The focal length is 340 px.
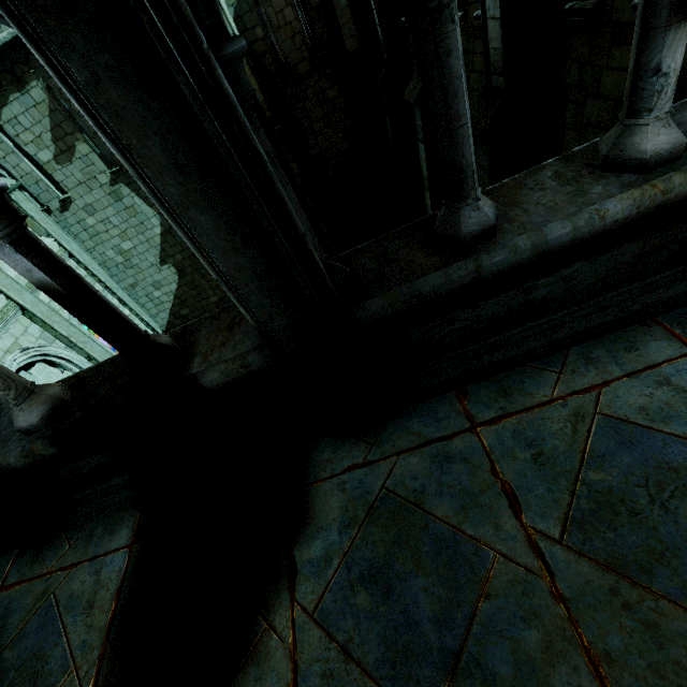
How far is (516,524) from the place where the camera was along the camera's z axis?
1828mm

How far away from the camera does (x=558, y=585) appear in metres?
1.61

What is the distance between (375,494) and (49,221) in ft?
49.0

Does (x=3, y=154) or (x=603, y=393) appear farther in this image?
(x=3, y=154)

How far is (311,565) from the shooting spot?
208 cm

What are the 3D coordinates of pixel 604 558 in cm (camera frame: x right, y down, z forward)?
(123, 101, 161)

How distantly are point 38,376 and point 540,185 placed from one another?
1315cm

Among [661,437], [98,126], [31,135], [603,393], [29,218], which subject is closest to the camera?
[98,126]

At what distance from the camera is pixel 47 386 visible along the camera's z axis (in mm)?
2518

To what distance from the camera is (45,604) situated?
2.62 meters

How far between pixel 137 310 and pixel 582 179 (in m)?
15.7

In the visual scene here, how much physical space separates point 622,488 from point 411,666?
1.36 m

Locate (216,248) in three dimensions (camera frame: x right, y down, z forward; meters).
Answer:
(-0.56, -0.42, 1.51)

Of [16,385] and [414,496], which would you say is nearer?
[414,496]

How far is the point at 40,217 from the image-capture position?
11.5 meters

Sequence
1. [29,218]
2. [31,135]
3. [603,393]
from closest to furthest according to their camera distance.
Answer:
[603,393] → [31,135] → [29,218]

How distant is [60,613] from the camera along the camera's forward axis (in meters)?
2.52

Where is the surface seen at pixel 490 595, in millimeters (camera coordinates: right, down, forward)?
(717, 1232, 1682)

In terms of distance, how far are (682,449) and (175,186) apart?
106 inches

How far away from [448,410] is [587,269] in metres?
1.27

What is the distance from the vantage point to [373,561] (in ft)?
6.46

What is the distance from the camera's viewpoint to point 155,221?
12375 millimetres

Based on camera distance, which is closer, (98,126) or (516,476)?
(98,126)
